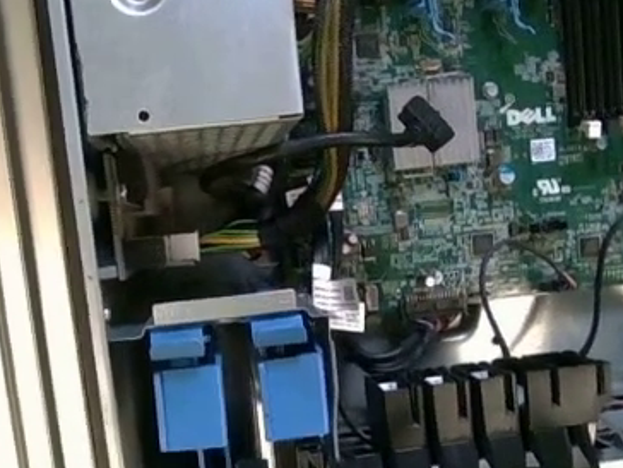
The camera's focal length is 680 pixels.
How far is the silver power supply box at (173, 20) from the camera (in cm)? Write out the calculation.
Actual span ~ 6.2 cm
Edge pixels: (73, 25), (293, 16)
Span in pixels = sqrt((293 - 73)**2 + (25 - 16)**2) = 220 px
Distance from the camera = focal length * actual span / span in pixels = 680 * 6.2 / 220 = 19.2 cm
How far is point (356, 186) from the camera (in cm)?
34.8
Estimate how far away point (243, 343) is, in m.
0.224
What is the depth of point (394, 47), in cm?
34.1
